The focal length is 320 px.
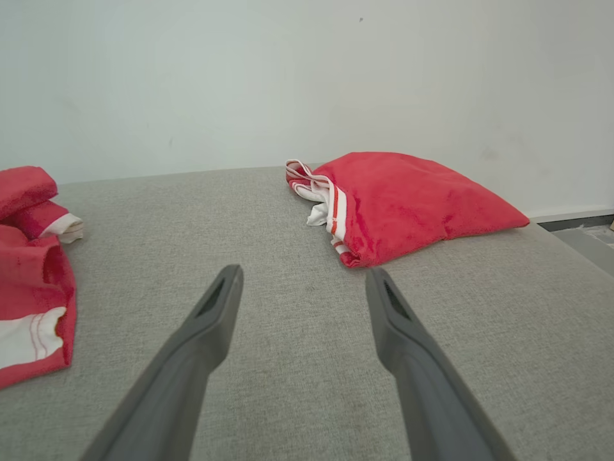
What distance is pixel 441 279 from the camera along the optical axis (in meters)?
0.249

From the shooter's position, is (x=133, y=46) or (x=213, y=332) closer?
(x=213, y=332)

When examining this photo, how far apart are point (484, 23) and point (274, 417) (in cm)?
76.6

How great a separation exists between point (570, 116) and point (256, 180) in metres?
0.823

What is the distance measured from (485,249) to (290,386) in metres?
0.213

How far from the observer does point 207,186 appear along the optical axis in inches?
15.14

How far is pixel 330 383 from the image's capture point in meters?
0.182

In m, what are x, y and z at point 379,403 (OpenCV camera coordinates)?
(0.040, 0.096, 0.174)

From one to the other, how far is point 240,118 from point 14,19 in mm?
380

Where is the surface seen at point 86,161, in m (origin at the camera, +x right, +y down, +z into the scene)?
(-0.427, -0.134, 0.599)

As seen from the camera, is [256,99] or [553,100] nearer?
[256,99]

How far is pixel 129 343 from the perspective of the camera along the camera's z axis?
193mm

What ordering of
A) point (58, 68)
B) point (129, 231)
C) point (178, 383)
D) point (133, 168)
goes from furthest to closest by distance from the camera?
point (133, 168), point (58, 68), point (129, 231), point (178, 383)

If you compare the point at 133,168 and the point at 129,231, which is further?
the point at 133,168

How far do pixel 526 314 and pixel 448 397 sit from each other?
0.207 meters

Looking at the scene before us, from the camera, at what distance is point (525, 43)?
25.32 inches

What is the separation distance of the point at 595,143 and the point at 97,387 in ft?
3.723

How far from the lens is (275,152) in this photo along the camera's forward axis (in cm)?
66.4

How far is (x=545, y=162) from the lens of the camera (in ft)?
2.683

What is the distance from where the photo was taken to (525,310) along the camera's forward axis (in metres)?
0.229

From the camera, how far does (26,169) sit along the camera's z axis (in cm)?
24.5

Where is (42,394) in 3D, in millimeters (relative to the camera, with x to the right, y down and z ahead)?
(-144, 90, 166)

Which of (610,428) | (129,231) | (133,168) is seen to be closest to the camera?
(610,428)
